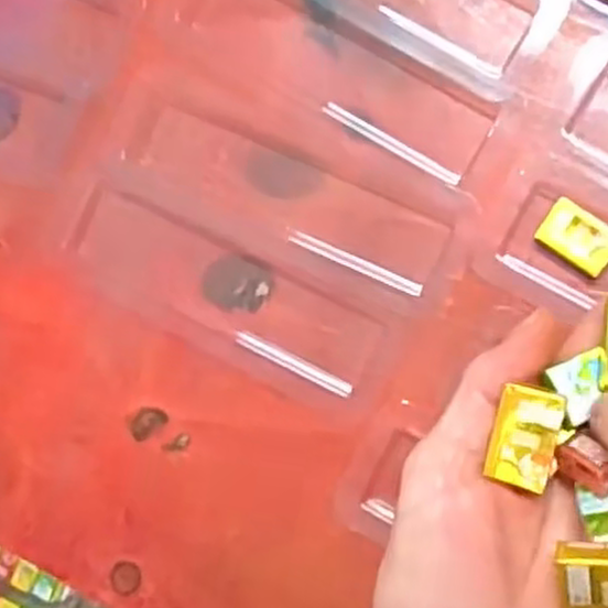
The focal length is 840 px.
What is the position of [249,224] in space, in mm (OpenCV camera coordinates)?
(-19, -29, 310)

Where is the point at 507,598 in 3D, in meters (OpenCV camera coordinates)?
(0.051, 0.073, 0.204)

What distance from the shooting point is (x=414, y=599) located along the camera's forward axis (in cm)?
20.9

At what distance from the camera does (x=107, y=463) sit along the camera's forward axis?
32.4 centimetres

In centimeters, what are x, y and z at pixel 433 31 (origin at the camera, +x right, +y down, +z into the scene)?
(4.7, -9.8, 29.5)

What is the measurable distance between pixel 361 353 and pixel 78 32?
165mm

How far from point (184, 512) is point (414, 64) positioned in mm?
182

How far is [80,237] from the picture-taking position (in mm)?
332

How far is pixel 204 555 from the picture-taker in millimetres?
309

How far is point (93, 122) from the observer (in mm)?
328

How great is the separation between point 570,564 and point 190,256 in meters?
0.182

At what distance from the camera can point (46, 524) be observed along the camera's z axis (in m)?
0.329

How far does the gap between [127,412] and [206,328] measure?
0.043 meters

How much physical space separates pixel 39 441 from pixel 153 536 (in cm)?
5.8

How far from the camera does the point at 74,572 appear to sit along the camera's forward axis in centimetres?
32.5

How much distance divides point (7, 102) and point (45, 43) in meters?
0.028

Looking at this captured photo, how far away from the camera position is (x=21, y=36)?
0.340 m

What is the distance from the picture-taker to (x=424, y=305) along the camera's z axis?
0.287 metres
